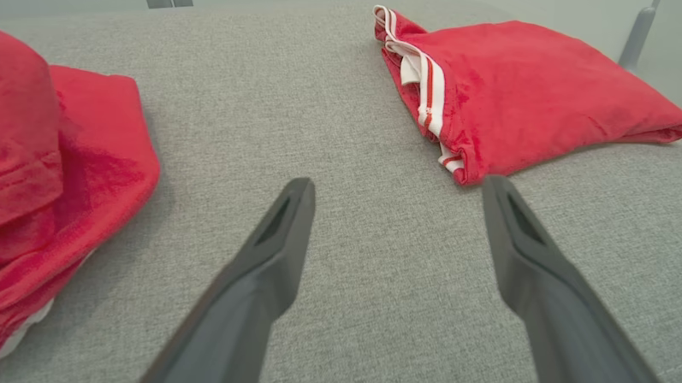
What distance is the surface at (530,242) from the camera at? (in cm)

8.4 centimetres

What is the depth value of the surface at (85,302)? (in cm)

20.1 centimetres

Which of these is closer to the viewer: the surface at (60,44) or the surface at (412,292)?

the surface at (412,292)

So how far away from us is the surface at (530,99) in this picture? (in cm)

27.6 centimetres

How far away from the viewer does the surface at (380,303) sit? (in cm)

20.4 centimetres

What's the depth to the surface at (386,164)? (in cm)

26.2 centimetres

